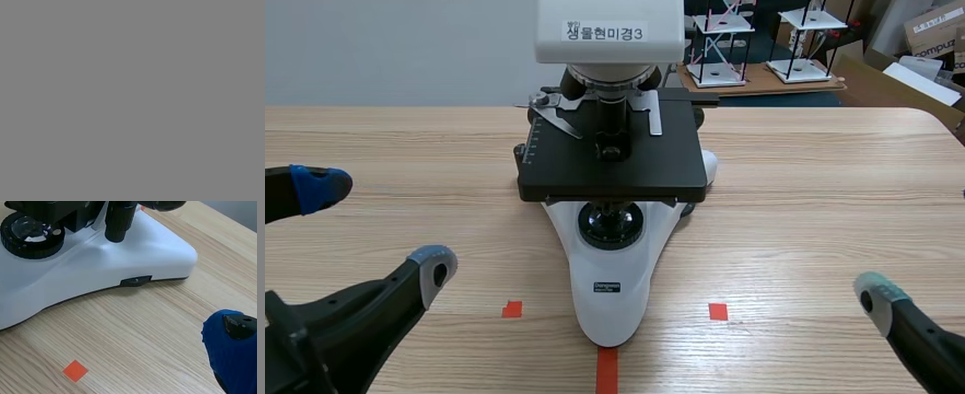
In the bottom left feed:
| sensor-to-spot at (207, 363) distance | 40.0 cm. |
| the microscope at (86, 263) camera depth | 37.7 cm. |
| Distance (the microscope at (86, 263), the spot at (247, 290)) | 24.3 cm. |
